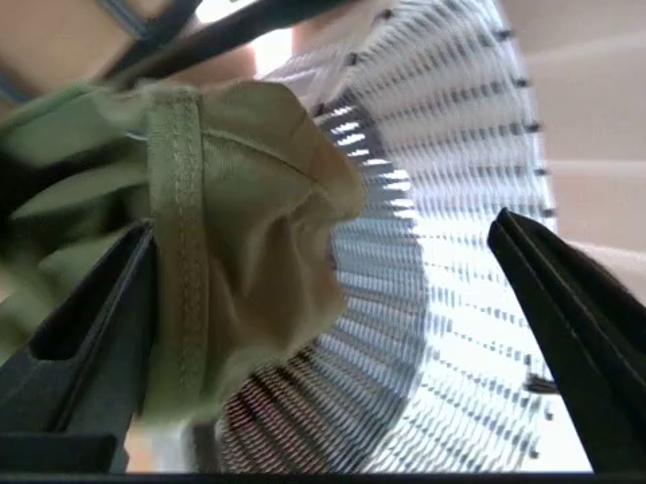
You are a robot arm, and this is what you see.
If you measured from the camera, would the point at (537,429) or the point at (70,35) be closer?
The point at (537,429), I think.
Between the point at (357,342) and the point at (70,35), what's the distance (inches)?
Looks like 20.1 inches.
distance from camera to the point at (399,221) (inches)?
It's roughly 19.9 inches from the lens.
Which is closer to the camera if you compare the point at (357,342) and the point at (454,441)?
Going with the point at (454,441).
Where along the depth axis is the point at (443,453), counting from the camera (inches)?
Looks like 18.6 inches.
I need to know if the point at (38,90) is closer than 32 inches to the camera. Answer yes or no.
yes
